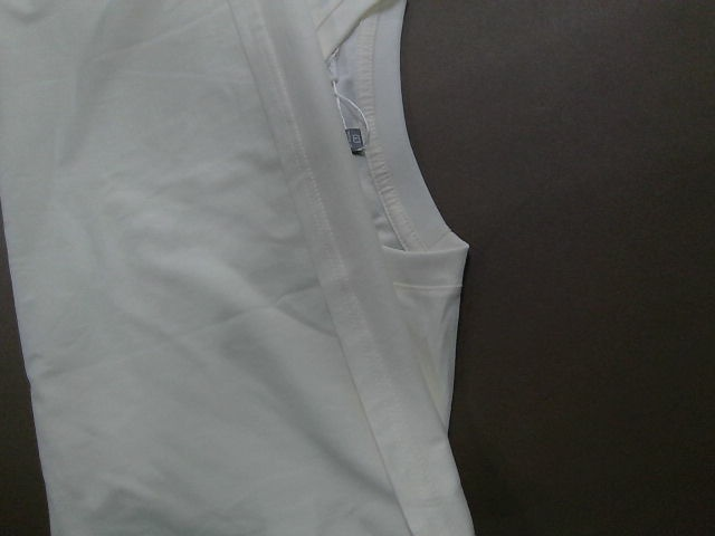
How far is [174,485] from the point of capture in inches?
13.45

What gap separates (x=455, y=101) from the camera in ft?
1.011

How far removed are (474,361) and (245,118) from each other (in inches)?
8.55

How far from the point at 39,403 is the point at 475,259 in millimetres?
337

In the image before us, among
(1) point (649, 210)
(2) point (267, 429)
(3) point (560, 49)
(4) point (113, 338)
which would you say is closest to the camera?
(1) point (649, 210)

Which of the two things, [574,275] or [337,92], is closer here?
[574,275]

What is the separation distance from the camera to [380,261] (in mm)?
312

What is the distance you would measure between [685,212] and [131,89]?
0.371 m

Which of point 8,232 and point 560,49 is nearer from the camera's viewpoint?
point 560,49

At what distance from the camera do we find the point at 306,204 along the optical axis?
330 mm

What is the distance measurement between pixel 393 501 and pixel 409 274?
132 mm

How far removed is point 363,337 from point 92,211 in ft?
0.757

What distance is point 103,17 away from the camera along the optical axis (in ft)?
1.302

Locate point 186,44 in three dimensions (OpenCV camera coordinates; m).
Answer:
(-0.124, -0.159, 0.369)

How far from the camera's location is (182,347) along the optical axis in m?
0.350

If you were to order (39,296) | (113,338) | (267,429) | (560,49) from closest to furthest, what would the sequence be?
(560,49) → (267,429) → (113,338) → (39,296)

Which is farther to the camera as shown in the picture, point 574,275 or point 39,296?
point 39,296

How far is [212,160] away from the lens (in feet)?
1.169

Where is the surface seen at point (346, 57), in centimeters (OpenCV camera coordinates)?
(-0.8, -13.2, 32.7)

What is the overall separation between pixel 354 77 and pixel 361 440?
0.223 metres

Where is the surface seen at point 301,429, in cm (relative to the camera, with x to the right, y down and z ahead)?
(-3.6, 10.1, 31.9)

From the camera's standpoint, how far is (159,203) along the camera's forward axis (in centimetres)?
36.7

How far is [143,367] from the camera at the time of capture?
0.358 m
